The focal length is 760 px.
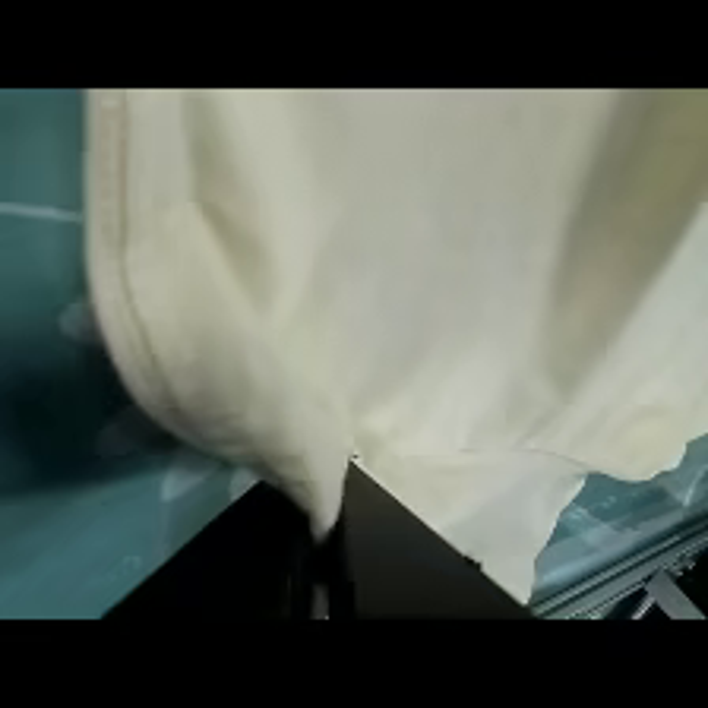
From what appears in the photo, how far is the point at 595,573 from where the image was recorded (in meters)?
0.461

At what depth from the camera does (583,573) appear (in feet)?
1.452

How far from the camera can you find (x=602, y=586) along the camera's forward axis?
48.5 cm

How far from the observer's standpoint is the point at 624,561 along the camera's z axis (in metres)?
0.487

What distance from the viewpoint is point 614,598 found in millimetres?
525

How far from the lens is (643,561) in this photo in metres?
0.514

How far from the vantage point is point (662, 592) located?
56.3cm
